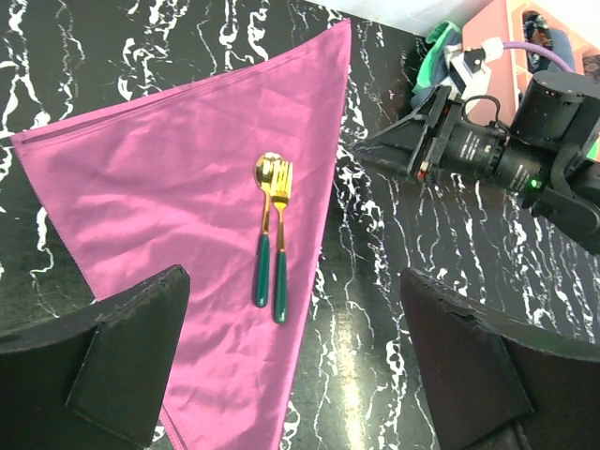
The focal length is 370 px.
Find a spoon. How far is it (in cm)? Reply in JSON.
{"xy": [265, 164], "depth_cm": 44.6}
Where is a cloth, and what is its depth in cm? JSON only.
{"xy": [144, 185], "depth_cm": 38.7}
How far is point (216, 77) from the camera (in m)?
0.451
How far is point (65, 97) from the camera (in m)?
0.374
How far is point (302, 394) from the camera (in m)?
0.412
